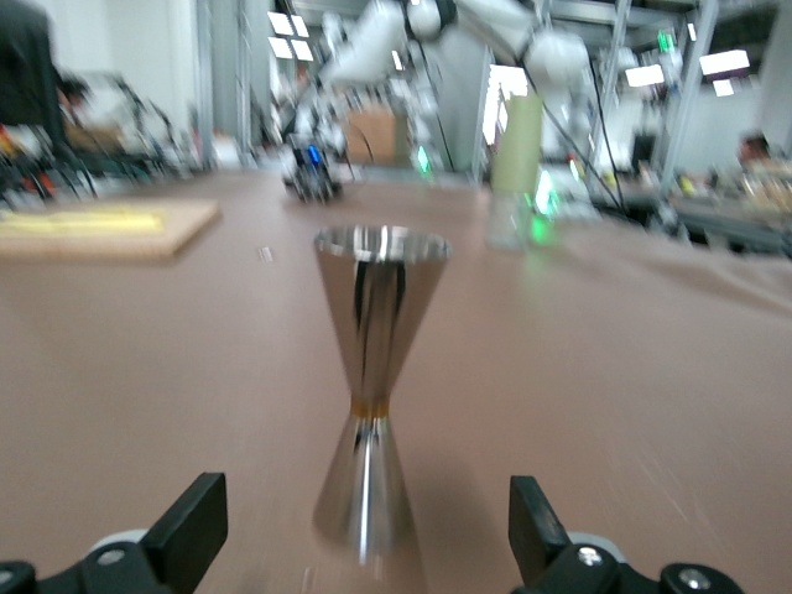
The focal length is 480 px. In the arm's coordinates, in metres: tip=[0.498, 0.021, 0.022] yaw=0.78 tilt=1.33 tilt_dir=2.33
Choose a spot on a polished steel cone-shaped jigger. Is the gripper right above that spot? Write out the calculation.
Polished steel cone-shaped jigger: at (380, 271)
Spot straight below the gripper: (367, 557)
Offset right in the image ≈ 0.001 m
Offset up in the image ≈ 0.006 m
Image right, in the arm's axes = (cos(yaw), sin(yaw)) = (cos(0.78), sin(0.78)) = (0.711, 0.703)
Image up, in the arm's axes = (-sin(yaw), cos(yaw)) = (-0.703, 0.711)
Move = offset right × image right + offset up × image up = 0.001 × (0.711, 0.703) + 0.006 × (-0.703, 0.711) = (-0.004, 0.005) m
Goal = tip + move = (0.498, 0.021) + (-0.004, 0.005) = (0.494, 0.026) m
Length of the move = √((-0.004)² + 0.005²) = 0.006 m
Lined up (within 0.02 m)? 0.006 < 0.02, so yes
